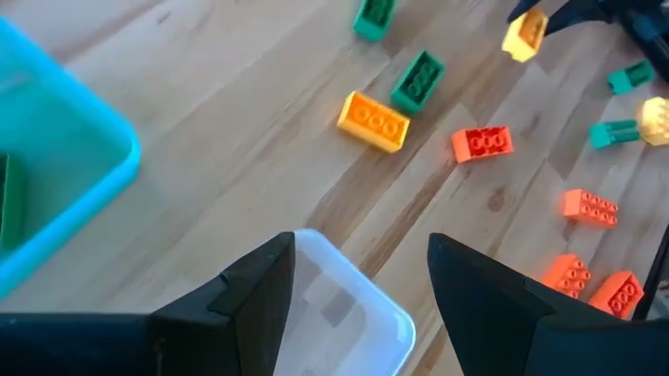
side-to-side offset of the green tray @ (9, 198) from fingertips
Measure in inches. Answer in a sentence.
The arm's lateral step to align the jaws with the green tray @ (9, 198) is 9.1 inches to the left.

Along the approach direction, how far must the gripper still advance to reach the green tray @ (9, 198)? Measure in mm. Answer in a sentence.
The forward offset of the green tray @ (9, 198) from the gripper's fingertips along the gripper's pointing direction is 114 millimetres.

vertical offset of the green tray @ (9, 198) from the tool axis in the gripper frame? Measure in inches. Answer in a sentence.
In gripper coordinates, the vertical correction needed to align with the green tray @ (9, 198) is 1.1 inches down.

